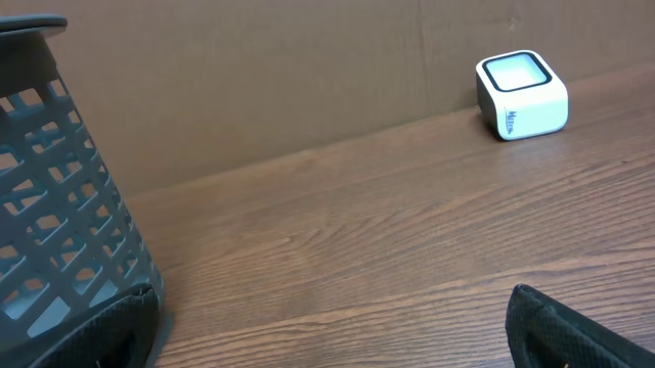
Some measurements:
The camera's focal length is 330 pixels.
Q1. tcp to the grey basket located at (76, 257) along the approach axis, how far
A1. Roughly 10.7 cm.

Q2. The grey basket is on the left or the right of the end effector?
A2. Left for the grey basket.

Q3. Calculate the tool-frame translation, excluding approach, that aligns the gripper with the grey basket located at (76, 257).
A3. The gripper should go 17.1 cm to the left and 7.0 cm down.

